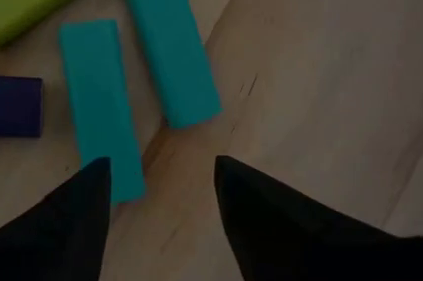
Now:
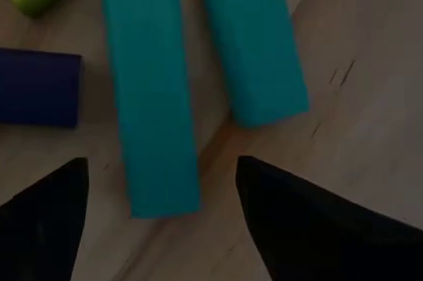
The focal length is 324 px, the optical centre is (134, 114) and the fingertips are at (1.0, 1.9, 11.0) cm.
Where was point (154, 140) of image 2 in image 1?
[102, 142]
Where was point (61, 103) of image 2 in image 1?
[26, 116]
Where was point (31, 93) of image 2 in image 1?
[1, 110]
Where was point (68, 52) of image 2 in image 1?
[30, 76]
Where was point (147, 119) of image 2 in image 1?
[95, 125]
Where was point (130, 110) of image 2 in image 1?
[81, 119]
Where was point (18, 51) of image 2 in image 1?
out of view
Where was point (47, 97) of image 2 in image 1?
[15, 112]
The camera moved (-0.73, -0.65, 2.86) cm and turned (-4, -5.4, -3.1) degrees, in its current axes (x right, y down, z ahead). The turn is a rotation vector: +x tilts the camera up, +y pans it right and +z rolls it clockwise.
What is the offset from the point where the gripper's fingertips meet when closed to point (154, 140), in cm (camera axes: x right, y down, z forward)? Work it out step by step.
Match in image 1: (102, 142)
Lens distortion: small
Corrected for the turn = (102, 142) rotated by (4, 5.4, 3.1) degrees = (132, 118)
Parallax in x = 132 - 154 = -22 px
Pixels from centre = 132 - 134 = -2 px
Depth = (focal length * move right - pixels from centre * move ahead) / parallax = (324 * (-0.73) - (-2) * 2.86) / (-22) = (-236.52 - (-5.72)) / (-22) = -230.8 / (-22) = 10.5 cm
Right of the camera = (x - centre x) * depth / focal length = (154 - 134) * 10.5 / 324 = 0.6 cm
Down from the camera = (y - centre y) * depth / focal length = (140 - 114) * 10.5 / 324 = 0.8 cm
Offset = (right, down, depth) - fingertips = (0.6, 0.8, 10.5) - (1.0, 1.9, 11.0) = (-0.4, -1.1, -0.5) cm
Between the fingers? maybe
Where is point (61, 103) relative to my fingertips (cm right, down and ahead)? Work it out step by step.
Match in image 1: (26, 116)
Lens distortion: small
Corrected for the turn = (26, 116) rotated by (4, 5.4, 3.1) degrees = (59, 89)
Parallax in y = 89 - 103 = -14 px
Pixels from centre = 89 - 114 = -25 px
Depth = (focal length * move down - pixels from centre * move ahead) / parallax = (324 * (-0.65) - (-25) * 2.86) / (-14) = (-210.6 - (-71.5)) / (-14) = -139.1 / (-14) = 9.9 cm
Right of the camera = (x - centre x) * depth / focal length = (61 - 134) * 9.9 / 324 = -2.2 cm
Down from the camera = (y - centre y) * depth / focal length = (103 - 114) * 9.9 / 324 = -0.3 cm
Offset = (right, down, depth) - fingertips = (-2.2, -0.3, 9.9) - (1.0, 1.9, 11.0) = (-3.2, -2.2, -1.1) cm
Between the fingers? no
